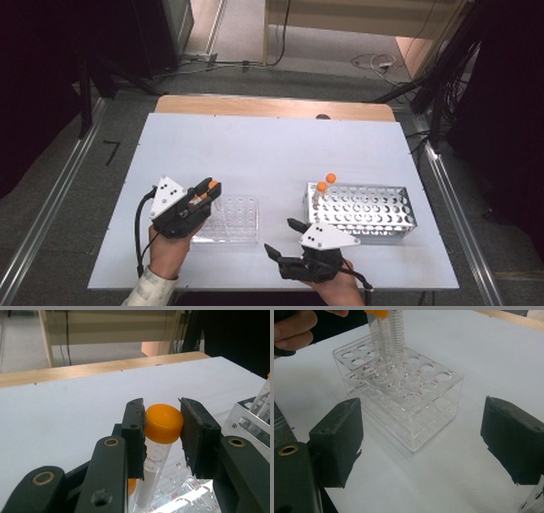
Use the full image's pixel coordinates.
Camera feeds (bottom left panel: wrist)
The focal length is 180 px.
Along the viewing direction, how far away is the tube located at <154, 458>?
1. 3.0 inches 2. 4.4 inches
2
Compare the depth of the spot at <136, 456> and the spot at <108, 370>; which is closer to the camera?
1. the spot at <136, 456> 2. the spot at <108, 370>
1
Who is nearer to the camera, the spot at <6, 427> or the spot at <205, 324>?
1. the spot at <6, 427> 2. the spot at <205, 324>
1
Is the spot at <51, 323> more remote from the camera than the spot at <18, 342>?
1. No 2. Yes
1
camera to the spot at <65, 449> distance pls
1. 5.6 inches 2. 10.4 inches
2
